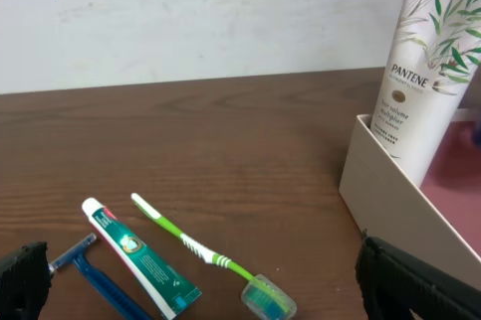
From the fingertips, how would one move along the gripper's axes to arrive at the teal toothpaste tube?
left by 17 mm, down by 144 mm, forward by 102 mm
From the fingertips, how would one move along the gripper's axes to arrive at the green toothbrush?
right by 54 mm, down by 137 mm, forward by 90 mm
